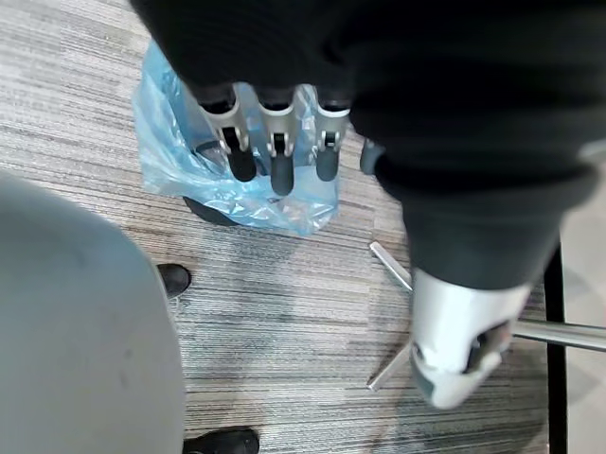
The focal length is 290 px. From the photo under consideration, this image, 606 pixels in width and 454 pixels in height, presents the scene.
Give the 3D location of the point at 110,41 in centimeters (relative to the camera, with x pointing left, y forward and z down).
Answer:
(37.1, 52.3, -35.7)

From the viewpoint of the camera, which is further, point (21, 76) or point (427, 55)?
point (21, 76)

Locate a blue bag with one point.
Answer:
(170, 142)

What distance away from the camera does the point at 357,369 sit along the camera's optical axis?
61.5 cm

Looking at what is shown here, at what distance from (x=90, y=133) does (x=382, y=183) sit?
611 mm

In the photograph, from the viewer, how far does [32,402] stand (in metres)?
0.078

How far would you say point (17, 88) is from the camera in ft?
1.515

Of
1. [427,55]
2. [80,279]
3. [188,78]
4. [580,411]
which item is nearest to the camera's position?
[427,55]

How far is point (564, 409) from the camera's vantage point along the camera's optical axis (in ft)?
2.462

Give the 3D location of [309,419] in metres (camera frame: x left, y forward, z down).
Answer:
(0.006, 0.565, 0.364)

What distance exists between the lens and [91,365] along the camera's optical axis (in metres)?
0.098

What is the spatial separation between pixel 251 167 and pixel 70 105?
532 millimetres

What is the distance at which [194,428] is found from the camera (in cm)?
48.8

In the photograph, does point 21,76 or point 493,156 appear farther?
point 21,76

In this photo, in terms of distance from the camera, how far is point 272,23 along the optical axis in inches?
1.82

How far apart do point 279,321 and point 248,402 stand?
0.501ft

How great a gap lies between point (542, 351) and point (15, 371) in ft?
3.537

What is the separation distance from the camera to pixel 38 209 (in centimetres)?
10.5
